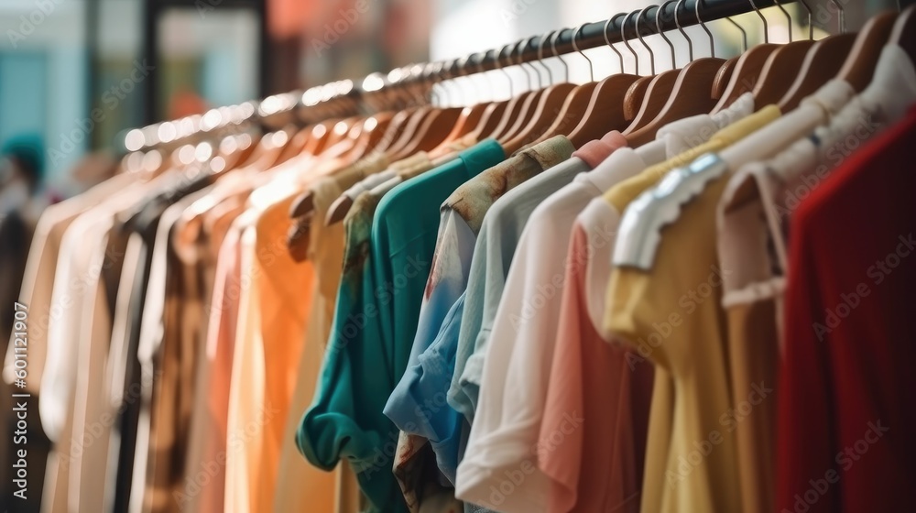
Prompt: Looking at this picture, how long is the hanger hook seen at column 644, row 42 (feet)?
Response: around 0.3 ft

Prompt: Where along the depth axis is the hanger hook seen at column 644, row 42, counting from the camera (feet)?
Response: Depth: 6.9 ft.

